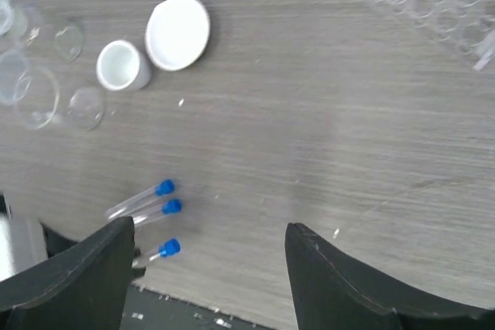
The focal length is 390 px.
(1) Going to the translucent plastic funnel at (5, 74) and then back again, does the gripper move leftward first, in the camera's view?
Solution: Yes.
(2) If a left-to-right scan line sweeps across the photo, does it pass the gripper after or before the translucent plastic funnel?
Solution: After.
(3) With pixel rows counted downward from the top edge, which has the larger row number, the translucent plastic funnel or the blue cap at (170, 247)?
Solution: The blue cap.
